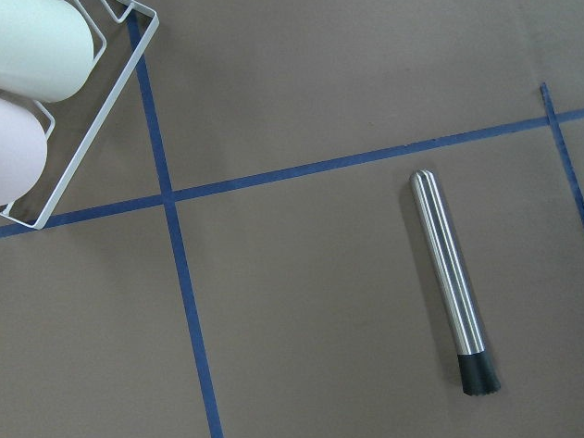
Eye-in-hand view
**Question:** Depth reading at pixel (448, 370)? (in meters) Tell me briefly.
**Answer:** Close to 0.398 meters.

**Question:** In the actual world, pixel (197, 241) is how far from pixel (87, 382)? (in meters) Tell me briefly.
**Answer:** Roughly 0.148 meters.

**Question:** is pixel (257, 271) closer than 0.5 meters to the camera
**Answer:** yes

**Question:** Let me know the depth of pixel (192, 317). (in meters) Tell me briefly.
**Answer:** Maybe 0.378 meters.

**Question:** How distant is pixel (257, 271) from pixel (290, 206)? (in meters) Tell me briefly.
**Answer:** approx 0.068 meters

